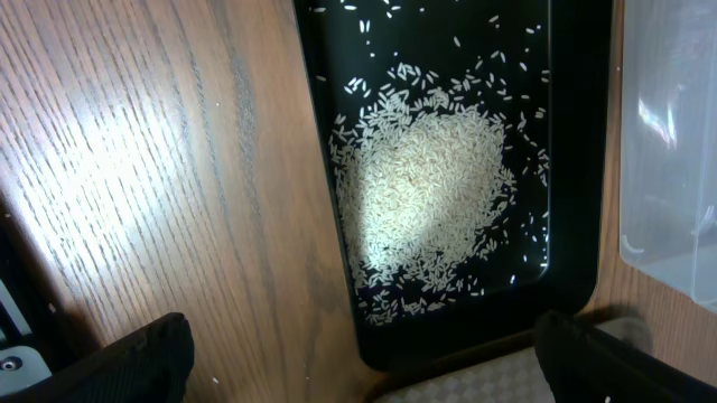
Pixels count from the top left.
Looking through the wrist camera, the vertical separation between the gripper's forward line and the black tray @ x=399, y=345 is 15 cm down.
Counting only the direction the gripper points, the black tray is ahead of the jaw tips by 13 cm.
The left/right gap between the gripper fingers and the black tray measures 3 cm right.
